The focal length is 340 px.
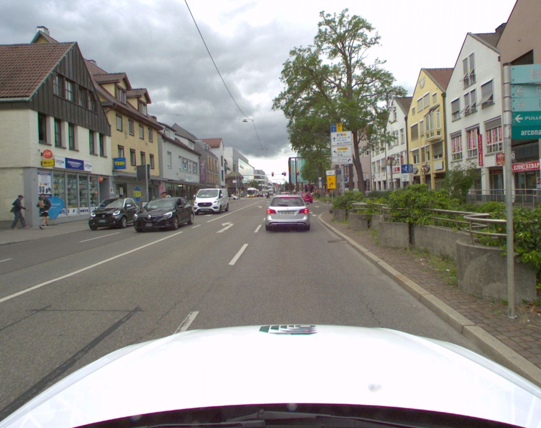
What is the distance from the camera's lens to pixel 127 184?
3040 centimetres

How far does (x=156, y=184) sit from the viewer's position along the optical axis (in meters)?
36.6

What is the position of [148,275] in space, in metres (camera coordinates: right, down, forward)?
(-2.25, 1.12, 6.52)

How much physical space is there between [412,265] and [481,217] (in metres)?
2.17

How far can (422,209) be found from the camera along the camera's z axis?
312 inches

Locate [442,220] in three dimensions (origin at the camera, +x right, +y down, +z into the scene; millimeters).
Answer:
(3843, 145, 7514)

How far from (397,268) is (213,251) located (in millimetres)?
4831

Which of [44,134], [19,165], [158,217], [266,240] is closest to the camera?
[266,240]

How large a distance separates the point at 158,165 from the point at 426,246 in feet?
113

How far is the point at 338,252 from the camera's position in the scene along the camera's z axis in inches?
339

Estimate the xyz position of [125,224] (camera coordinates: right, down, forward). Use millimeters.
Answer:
(-7320, 465, 17776)

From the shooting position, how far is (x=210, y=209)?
2598cm

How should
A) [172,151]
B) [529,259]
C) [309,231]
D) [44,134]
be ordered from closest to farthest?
1. [529,259]
2. [309,231]
3. [44,134]
4. [172,151]

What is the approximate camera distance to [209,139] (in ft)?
249

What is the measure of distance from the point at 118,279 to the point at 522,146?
989 inches

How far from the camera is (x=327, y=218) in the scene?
19048 millimetres

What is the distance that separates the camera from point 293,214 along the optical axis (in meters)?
13.1

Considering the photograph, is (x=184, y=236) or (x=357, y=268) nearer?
(x=357, y=268)

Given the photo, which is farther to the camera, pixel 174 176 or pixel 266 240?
pixel 174 176

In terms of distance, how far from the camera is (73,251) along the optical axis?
393 inches

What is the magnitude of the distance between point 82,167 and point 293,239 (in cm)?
1835

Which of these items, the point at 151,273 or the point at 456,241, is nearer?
the point at 456,241

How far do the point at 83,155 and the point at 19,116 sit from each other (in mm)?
5249
